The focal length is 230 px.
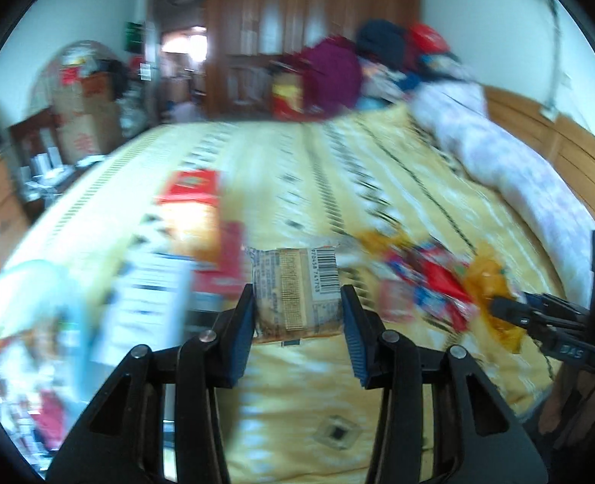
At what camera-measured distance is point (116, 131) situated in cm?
117.4

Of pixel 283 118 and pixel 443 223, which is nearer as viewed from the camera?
pixel 443 223

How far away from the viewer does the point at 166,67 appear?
68.08 inches

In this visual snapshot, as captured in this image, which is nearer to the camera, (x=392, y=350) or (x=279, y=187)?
(x=392, y=350)

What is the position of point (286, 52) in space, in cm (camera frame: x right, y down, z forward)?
(-8.8, -153.4, 143.1)

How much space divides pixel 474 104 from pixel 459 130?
34.1 centimetres

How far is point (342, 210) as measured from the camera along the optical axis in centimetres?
52.8

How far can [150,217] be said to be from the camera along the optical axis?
443 mm

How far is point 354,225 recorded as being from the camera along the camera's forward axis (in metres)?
0.49

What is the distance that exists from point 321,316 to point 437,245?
434 millimetres

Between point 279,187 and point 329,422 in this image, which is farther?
point 279,187

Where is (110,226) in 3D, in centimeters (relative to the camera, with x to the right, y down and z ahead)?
(-42.3, -3.1, 40.1)

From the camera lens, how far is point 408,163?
774mm

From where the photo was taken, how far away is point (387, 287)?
1.132 feet

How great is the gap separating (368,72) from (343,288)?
1700 millimetres

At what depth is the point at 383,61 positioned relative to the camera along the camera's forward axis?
3.731ft

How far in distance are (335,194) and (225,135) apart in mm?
611
